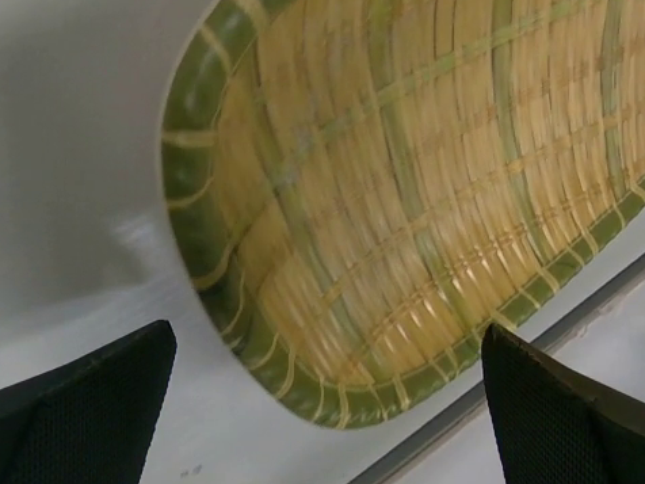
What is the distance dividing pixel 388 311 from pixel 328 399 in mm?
39

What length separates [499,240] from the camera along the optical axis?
0.690 feet

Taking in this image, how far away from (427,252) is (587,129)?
0.266 feet

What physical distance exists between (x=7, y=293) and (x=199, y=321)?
57 mm

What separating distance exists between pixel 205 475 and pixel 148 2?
0.571 feet

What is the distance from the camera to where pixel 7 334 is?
0.489 ft

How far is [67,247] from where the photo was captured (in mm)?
147

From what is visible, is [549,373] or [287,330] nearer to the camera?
[549,373]

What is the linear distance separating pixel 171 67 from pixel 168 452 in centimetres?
13.9

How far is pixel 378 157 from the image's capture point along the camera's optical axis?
173 mm

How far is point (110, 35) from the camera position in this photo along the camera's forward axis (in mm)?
130

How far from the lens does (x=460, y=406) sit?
29.0 centimetres

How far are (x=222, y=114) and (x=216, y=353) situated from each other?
0.317ft

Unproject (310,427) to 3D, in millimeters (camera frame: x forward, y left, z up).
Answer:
(235, 5, -83)

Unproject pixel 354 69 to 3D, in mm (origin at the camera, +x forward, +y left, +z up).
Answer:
(151, -9, 48)

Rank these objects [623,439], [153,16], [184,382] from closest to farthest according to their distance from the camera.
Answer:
[623,439], [153,16], [184,382]

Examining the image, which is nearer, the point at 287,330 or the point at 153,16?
the point at 153,16

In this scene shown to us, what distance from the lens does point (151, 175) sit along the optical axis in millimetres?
150

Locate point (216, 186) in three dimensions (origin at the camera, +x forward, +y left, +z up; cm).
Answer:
(13.0, 2.5, 1.3)

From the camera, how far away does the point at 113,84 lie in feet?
0.443

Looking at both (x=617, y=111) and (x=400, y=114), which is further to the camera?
(x=617, y=111)

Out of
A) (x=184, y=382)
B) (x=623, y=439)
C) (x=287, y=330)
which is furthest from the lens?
(x=184, y=382)

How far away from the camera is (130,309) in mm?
165
